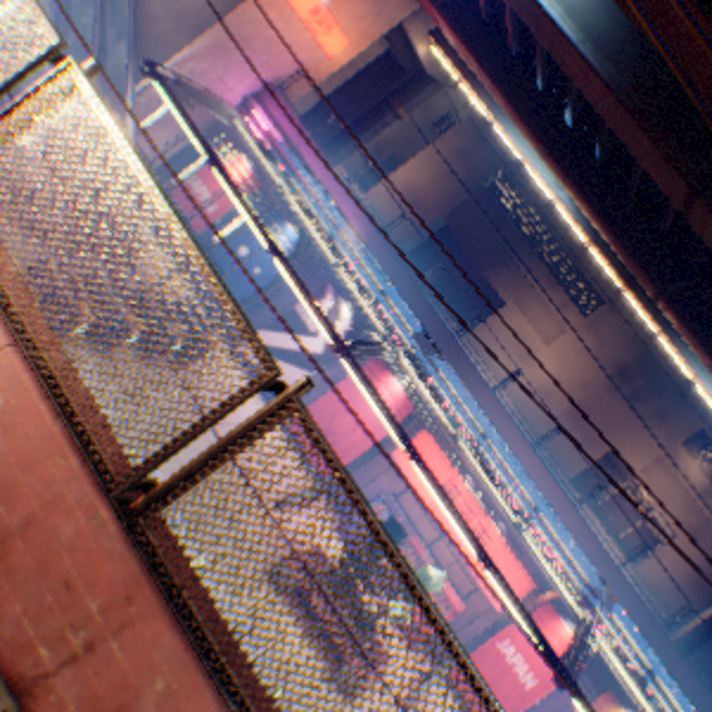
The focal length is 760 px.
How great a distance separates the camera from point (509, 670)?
84.1ft

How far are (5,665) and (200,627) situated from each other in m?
1.17

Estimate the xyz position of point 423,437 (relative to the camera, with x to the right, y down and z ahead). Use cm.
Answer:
(266, 290, 2730)

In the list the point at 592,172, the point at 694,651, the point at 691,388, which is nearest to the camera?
the point at 592,172

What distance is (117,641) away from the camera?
4482 mm

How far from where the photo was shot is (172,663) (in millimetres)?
4365

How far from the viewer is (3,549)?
15.6 feet

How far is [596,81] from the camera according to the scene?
50.5 feet

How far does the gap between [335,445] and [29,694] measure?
78.6 ft

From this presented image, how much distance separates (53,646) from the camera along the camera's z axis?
460 cm

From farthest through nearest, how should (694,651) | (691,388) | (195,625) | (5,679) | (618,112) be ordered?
(691,388) → (694,651) → (618,112) → (5,679) → (195,625)

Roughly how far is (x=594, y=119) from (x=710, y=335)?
8.29 meters

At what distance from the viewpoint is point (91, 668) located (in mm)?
4517

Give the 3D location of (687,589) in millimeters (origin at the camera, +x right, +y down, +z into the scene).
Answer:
(19765, 13860, 42454)

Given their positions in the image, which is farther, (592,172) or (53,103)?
(592,172)

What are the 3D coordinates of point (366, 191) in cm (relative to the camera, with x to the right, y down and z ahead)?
(131, -1231, 5687)

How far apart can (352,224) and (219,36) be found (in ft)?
25.8

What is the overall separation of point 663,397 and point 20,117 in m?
44.4

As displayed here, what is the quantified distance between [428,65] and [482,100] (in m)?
4.81

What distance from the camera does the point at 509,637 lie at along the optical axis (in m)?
25.7

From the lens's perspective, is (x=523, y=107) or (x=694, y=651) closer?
(x=523, y=107)

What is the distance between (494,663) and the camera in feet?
84.7

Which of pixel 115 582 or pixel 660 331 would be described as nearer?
pixel 115 582
